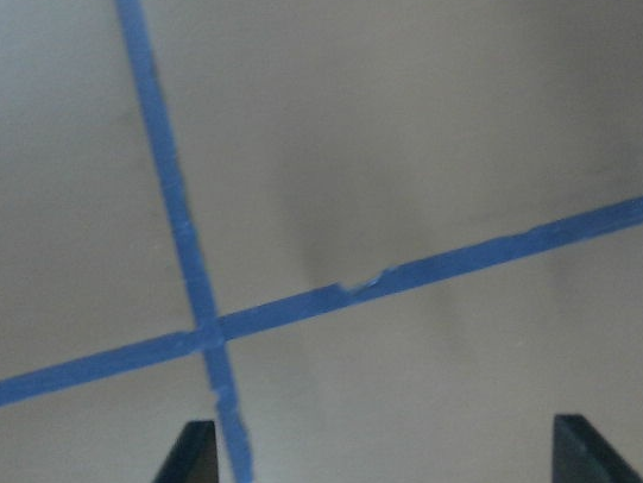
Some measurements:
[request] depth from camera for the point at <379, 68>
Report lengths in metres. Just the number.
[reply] 0.209
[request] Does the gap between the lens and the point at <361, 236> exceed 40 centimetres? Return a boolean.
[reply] false
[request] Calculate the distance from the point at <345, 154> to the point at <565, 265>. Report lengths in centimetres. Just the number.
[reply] 9.3
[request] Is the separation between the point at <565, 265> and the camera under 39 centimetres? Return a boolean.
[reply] true
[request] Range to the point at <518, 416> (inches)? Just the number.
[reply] 8.2
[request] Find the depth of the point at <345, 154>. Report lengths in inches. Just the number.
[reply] 8.3
